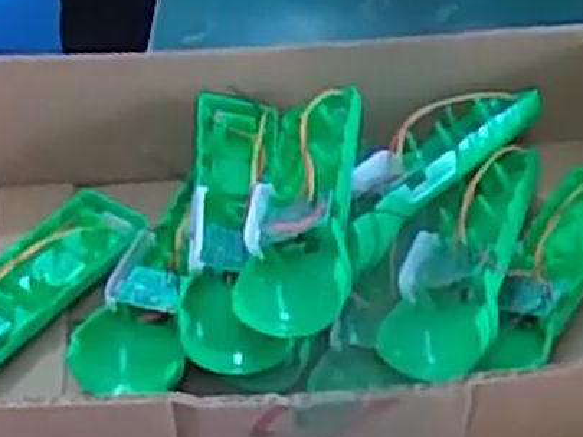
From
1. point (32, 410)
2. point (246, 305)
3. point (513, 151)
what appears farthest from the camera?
point (513, 151)

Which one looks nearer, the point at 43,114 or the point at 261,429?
the point at 261,429

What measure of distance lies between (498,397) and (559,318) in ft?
0.26

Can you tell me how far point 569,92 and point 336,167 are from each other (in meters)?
0.15

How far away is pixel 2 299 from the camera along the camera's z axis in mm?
524

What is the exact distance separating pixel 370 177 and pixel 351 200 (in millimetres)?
18

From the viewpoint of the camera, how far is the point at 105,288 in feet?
1.75

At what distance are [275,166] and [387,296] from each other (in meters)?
0.09

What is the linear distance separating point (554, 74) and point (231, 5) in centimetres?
27.0

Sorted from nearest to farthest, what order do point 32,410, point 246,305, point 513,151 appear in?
point 32,410
point 246,305
point 513,151

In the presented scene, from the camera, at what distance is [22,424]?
0.44m

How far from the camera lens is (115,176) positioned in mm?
618

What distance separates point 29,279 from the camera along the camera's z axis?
1.810ft

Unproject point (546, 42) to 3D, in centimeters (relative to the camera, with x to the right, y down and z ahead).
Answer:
(13.5, -9.4, 60.3)

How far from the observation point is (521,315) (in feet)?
1.68

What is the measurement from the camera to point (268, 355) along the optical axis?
0.50 meters

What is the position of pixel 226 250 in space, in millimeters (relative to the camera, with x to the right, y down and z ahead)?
(-29, 15, 511)

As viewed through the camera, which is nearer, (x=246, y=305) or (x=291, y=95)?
(x=246, y=305)

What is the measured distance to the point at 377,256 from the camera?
509 mm

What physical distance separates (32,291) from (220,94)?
0.458ft

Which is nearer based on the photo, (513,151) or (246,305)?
(246,305)

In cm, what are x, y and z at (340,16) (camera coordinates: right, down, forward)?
(3.4, -13.9, 77.6)

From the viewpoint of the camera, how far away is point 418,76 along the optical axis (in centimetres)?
60.8
